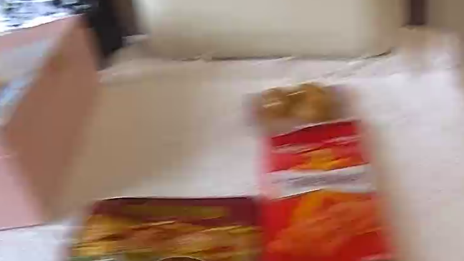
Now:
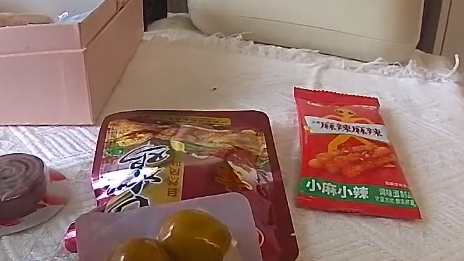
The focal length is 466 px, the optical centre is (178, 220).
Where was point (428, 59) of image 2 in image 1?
[419, 39]
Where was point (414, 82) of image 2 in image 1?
[405, 79]
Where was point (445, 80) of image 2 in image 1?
[441, 66]
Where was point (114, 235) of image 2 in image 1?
out of view
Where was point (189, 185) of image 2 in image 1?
out of view
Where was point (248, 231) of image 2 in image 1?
out of view
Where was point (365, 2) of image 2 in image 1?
out of view
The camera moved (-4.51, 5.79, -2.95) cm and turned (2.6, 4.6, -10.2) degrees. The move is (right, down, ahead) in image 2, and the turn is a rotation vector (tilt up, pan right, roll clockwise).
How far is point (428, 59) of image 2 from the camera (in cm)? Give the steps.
In image 1: (419, 39)
Lens distortion: too large to triangulate
Depth by eye ≈ 41.4 cm
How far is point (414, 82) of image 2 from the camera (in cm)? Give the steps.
In image 1: (405, 79)
Lens distortion: too large to triangulate
Depth by eye ≈ 36.0 cm
